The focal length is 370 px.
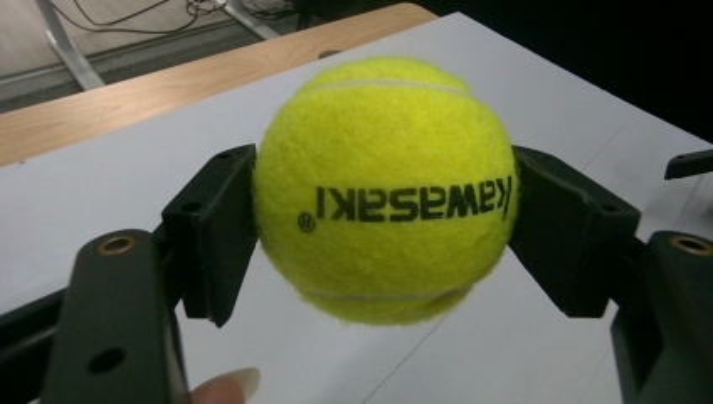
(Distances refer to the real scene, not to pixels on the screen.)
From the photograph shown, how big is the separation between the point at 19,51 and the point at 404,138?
2.021 metres

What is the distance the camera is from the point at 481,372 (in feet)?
0.755

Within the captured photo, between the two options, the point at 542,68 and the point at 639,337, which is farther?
the point at 542,68

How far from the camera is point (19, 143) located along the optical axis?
0.322m

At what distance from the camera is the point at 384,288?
0.068 meters

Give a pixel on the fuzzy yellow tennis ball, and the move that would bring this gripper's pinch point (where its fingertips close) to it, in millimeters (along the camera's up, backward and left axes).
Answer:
[385,191], offset (-3, 46, 0)

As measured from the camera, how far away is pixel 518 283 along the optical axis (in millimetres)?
278

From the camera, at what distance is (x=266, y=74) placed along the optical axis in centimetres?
44.2

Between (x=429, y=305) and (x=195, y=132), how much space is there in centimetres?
31.5

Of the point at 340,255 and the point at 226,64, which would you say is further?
the point at 226,64

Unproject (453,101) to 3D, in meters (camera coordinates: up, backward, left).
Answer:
(0.019, -0.069, -0.018)

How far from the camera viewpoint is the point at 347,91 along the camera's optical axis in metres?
0.068

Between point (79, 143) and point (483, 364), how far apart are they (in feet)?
1.170

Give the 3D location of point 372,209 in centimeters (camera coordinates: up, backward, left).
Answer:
(-0.1, -6.3, -0.3)

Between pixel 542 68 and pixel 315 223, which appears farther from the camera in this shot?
pixel 542 68

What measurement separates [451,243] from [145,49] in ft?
6.286

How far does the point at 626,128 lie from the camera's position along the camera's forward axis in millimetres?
442

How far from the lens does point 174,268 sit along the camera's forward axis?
7.2cm
